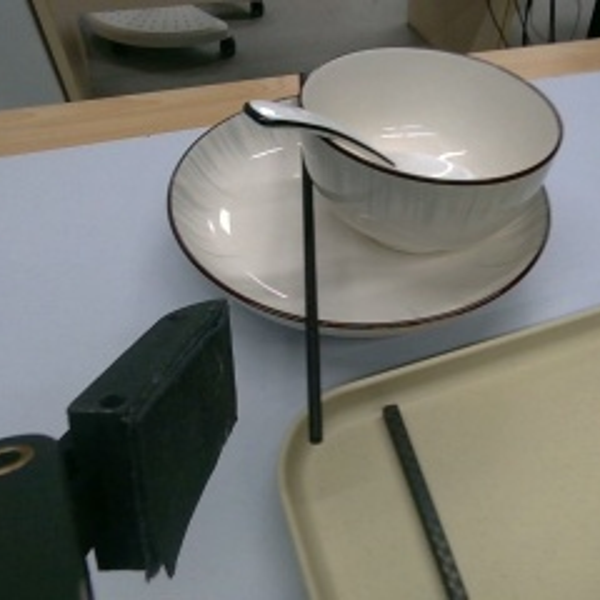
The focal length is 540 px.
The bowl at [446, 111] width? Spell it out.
four inches
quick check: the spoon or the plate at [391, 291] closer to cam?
the spoon
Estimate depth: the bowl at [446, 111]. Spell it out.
eleven inches
